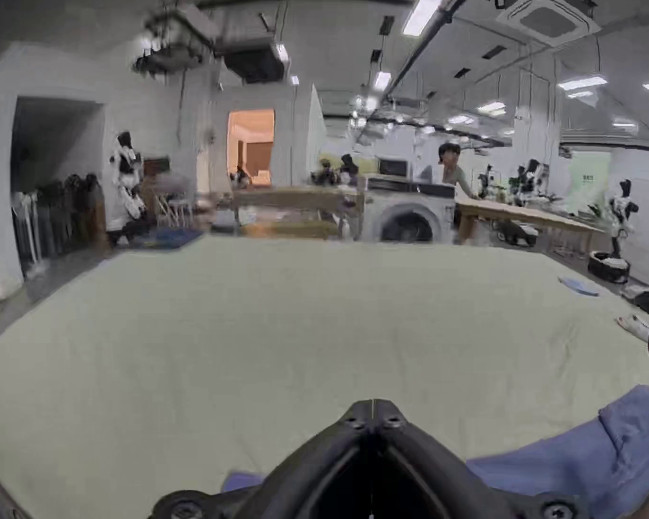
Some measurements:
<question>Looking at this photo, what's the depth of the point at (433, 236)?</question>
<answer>About 164.4 centimetres.</answer>
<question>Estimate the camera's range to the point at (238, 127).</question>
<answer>About 594.6 centimetres.</answer>
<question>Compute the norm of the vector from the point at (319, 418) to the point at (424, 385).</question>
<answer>About 15.5 centimetres.</answer>
